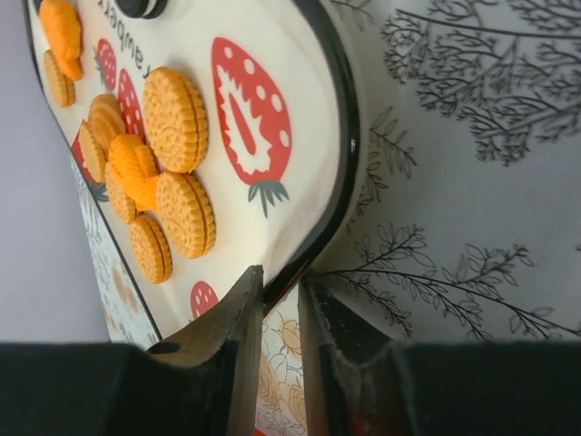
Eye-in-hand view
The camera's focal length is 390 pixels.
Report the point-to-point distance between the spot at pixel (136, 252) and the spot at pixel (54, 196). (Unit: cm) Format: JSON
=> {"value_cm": 30.3}
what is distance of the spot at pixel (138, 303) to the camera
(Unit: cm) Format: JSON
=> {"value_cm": 38.6}
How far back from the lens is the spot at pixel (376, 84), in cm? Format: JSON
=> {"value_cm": 10.5}
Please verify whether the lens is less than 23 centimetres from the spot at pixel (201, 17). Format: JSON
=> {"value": true}
